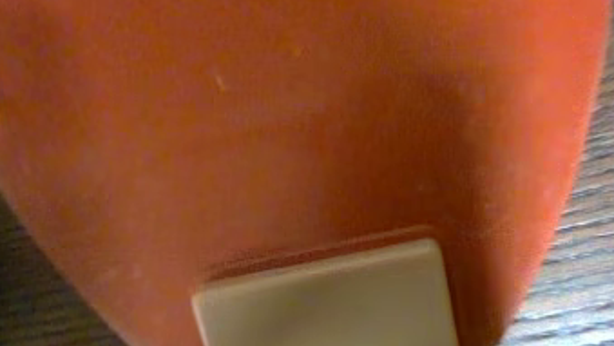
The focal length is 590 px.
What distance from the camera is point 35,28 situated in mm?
91

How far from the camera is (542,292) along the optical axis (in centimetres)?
9.0

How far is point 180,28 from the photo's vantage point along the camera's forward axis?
0.089 meters

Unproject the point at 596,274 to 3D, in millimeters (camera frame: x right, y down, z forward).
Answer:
(45, 16, 88)

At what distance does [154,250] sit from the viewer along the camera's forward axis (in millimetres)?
94

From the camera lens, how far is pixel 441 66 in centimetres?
8.5

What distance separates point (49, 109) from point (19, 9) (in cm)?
1.5

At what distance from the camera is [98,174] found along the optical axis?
0.094 m

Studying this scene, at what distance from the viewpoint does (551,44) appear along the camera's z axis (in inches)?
3.29

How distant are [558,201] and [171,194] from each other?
0.060 m

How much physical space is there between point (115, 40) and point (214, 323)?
0.044 metres

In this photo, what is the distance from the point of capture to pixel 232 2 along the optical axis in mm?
87

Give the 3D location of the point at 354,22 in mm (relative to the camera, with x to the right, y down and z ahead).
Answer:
(7, -21, 85)

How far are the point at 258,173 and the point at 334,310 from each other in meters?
0.025

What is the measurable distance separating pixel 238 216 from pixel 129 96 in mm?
24

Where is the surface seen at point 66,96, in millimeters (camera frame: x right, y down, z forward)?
(-36, -11, 92)

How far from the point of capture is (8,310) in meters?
0.102

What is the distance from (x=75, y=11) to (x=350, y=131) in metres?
0.044
